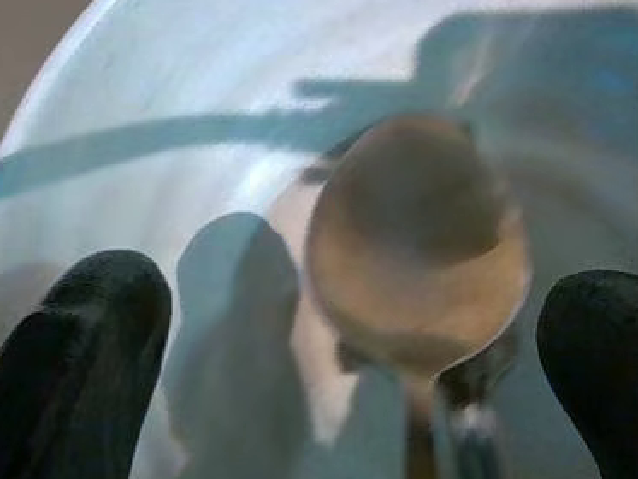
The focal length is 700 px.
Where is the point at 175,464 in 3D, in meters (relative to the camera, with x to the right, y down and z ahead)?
(-0.028, 0.043, 0.134)

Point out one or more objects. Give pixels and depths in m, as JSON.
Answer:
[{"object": "spoon", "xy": [414, 248], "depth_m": 0.124}]

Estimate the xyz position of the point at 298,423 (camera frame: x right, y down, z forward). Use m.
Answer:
(-0.004, 0.037, 0.138)

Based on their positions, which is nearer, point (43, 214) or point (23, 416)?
point (23, 416)

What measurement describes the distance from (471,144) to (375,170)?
18mm

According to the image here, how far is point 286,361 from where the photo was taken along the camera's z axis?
0.14 metres

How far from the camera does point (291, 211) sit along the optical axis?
0.16m

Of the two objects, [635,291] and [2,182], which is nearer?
[635,291]

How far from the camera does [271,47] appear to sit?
0.15m

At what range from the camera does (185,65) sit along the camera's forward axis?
0.14 m

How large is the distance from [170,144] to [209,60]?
0.77 inches

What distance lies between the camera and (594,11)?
14.2 centimetres

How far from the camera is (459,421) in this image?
0.11 m

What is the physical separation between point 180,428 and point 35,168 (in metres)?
0.06

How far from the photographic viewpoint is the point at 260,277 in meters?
0.15

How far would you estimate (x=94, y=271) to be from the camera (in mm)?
92

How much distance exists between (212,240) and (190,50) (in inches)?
1.59

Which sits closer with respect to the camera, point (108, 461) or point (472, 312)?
point (108, 461)
